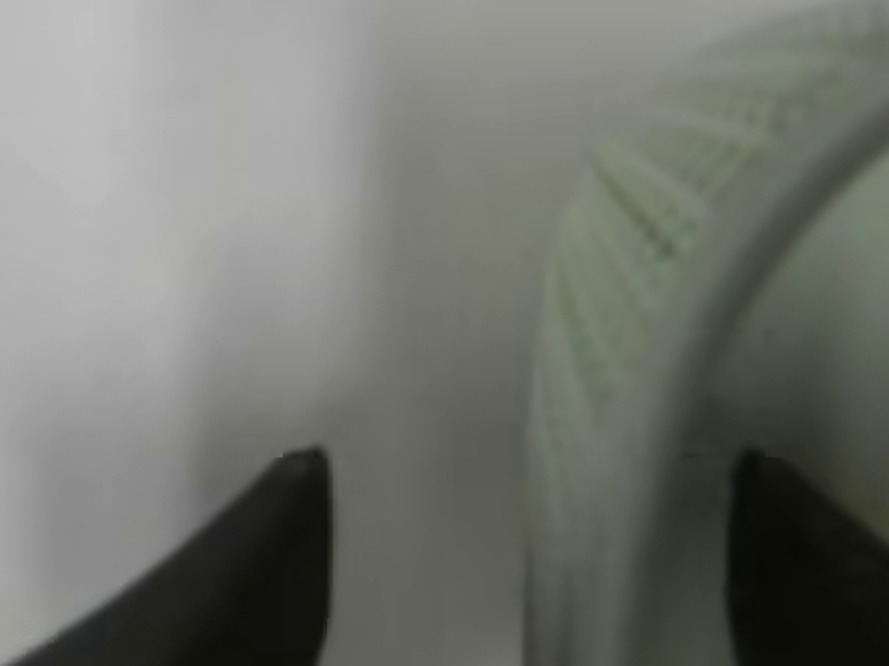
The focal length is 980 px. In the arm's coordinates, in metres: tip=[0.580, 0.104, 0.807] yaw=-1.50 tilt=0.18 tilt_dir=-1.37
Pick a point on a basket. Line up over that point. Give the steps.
Basket: pixel (669, 217)
Where the gripper would land: (490, 408)
Offset right in the picture ≈ 0.023 m
Offset up in the picture ≈ 0.031 m
Picture right, in the arm's axes = (cos(yaw), sin(yaw)) = (cos(-1.50), sin(-1.50)) = (0.071, -0.997)
Picture up, in the arm's axes = (-sin(yaw), cos(yaw)) = (0.997, 0.071)
Move = offset right × picture right + offset up × picture up = 0.023 × (0.071, -0.997) + 0.031 × (0.997, 0.071) = (0.033, -0.021) m
Target = tip + move = (0.580, 0.104) + (0.033, -0.021) = (0.613, 0.083) m
Distance to move = √(0.033² + (-0.021)²) = 0.039 m
Lined up before the move (within 0.02 m)? 0.039 ≥ 0.02, so no
